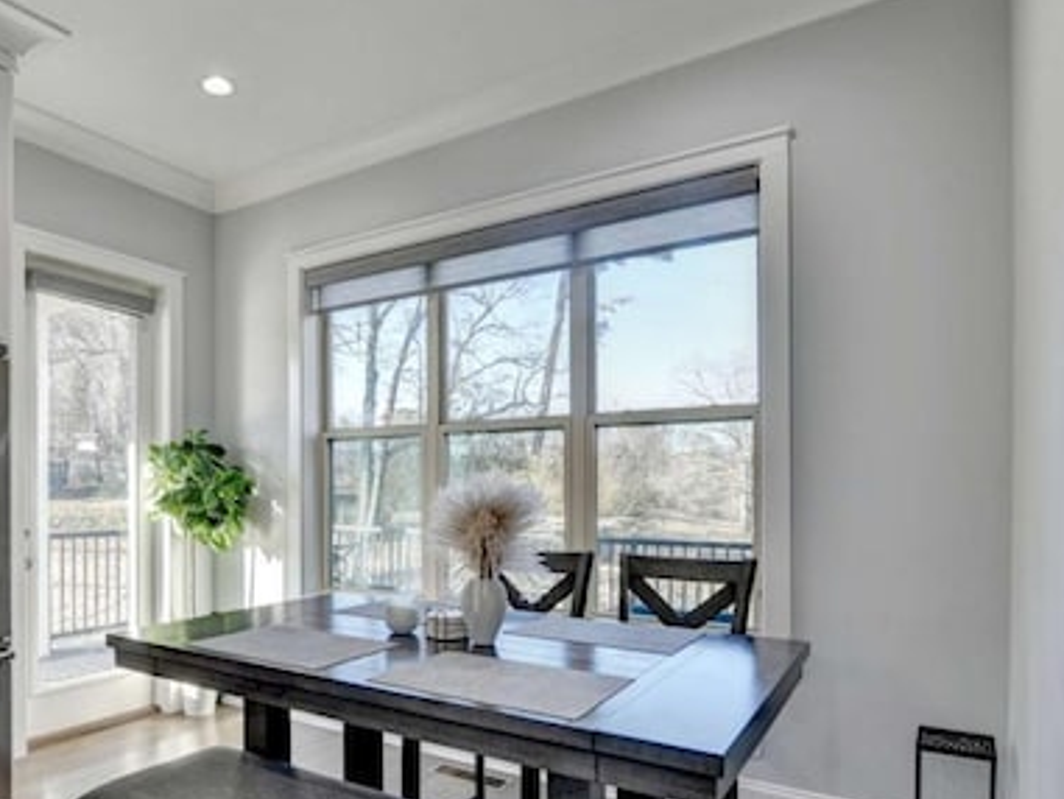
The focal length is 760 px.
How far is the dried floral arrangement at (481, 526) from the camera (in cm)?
205.1
